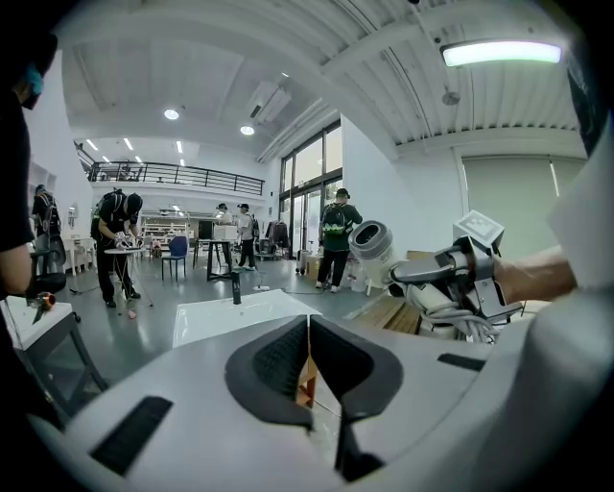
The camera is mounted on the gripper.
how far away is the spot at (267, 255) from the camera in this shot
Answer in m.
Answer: 5.046 m
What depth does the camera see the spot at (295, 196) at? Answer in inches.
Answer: 199.3 in
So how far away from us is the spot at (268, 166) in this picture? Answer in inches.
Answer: 246.7 in
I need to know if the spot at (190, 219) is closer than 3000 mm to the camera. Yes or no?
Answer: no
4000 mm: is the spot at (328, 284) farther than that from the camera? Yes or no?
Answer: no
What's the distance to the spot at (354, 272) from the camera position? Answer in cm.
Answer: 229.7 cm
